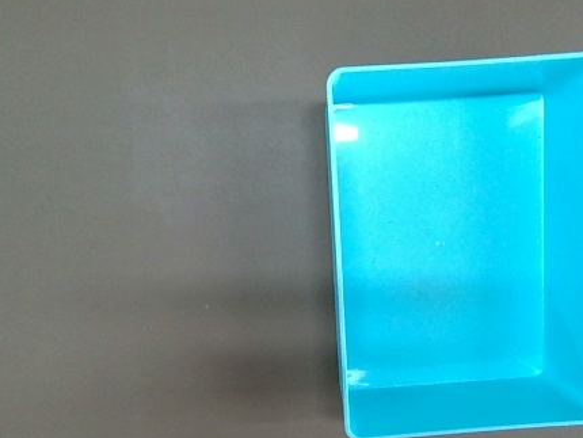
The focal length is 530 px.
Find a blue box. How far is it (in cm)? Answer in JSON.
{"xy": [475, 167], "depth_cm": 53.5}
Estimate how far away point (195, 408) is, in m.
0.565
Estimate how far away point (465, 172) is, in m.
0.536
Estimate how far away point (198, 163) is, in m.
0.530
